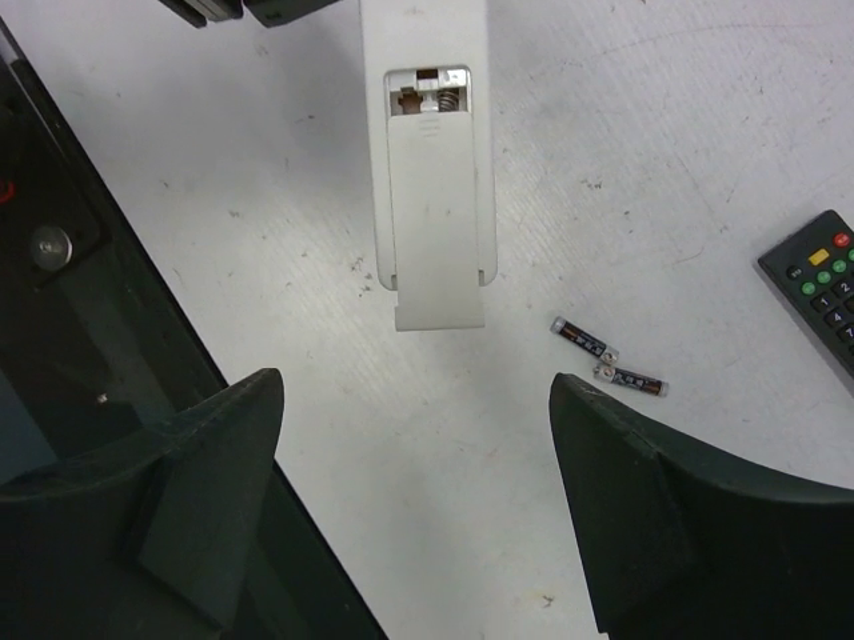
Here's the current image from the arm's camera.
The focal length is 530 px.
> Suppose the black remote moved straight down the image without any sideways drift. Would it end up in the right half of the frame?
yes
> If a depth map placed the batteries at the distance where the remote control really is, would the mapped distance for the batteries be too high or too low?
too low
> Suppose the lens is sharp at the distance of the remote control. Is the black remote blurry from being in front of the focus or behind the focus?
behind the focus
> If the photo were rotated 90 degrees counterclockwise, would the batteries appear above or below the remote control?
above
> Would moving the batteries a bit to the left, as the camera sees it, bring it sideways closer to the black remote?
no
